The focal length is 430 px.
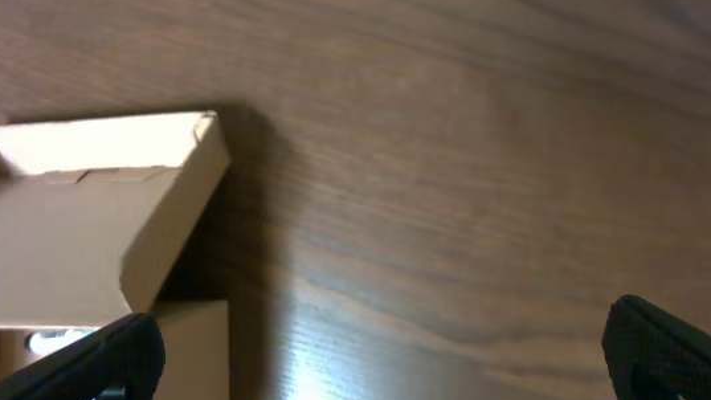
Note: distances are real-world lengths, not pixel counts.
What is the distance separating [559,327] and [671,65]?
0.594 ft

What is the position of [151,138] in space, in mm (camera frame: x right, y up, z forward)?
(-144, 44, 306)

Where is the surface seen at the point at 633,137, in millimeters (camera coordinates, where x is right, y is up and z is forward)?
(177, 40, 264)

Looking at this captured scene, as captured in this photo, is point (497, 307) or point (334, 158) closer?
point (497, 307)

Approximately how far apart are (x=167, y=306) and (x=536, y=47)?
0.302m

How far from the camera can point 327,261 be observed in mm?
297

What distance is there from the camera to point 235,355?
1.006 ft

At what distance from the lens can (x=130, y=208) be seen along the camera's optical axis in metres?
0.280

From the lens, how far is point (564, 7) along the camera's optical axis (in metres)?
0.275

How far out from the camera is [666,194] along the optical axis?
10.21 inches

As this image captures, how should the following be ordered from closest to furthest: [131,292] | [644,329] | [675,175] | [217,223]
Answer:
[644,329] < [131,292] < [675,175] < [217,223]

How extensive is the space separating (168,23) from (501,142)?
0.261 meters

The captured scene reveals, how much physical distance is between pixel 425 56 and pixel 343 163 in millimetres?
93

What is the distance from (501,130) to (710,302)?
0.534ft

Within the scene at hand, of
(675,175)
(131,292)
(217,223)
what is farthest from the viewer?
(217,223)

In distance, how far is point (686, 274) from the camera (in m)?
0.255

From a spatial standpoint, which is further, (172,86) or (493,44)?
(172,86)

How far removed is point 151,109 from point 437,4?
8.79 inches

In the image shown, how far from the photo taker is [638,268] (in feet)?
0.855

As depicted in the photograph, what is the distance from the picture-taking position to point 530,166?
10.83 inches

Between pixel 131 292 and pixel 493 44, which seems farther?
pixel 493 44

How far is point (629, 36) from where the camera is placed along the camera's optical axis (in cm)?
26.7

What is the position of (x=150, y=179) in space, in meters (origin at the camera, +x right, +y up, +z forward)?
(-0.145, 0.015, 0.308)
